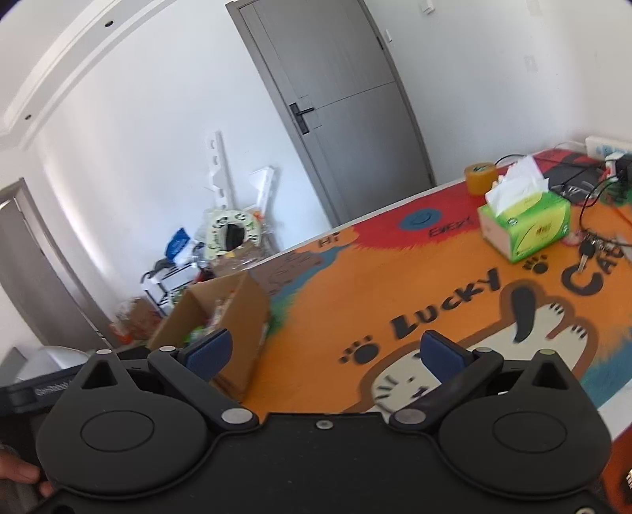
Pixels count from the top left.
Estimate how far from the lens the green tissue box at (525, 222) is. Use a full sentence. In camera coordinates, the green tissue box at (525, 222) has a depth of 33.1 cm.
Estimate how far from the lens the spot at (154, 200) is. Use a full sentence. In camera coordinates, the spot at (154, 200) has a depth of 196.6 cm.
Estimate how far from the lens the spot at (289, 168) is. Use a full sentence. In camera coordinates, the spot at (289, 168) has a depth of 194.2 cm.
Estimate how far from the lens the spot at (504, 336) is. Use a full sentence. In camera coordinates, the spot at (504, 336) has a depth of 28.2 cm.
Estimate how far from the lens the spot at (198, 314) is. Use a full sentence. In camera coordinates, the spot at (198, 314) has a depth of 52.6 cm.
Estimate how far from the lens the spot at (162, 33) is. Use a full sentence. In camera coordinates, the spot at (162, 33) has a depth of 138.5 cm.
